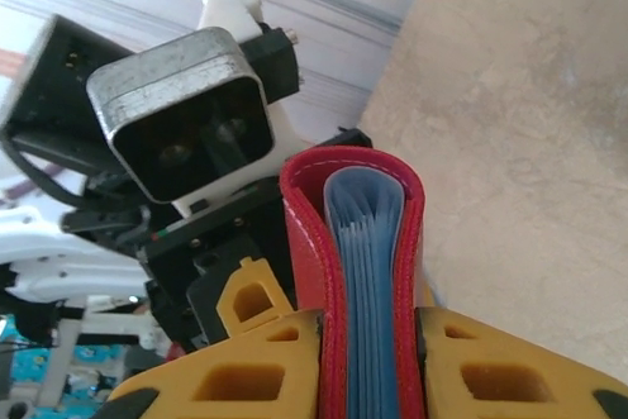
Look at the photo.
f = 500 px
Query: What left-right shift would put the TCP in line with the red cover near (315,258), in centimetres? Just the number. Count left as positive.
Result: 1.1
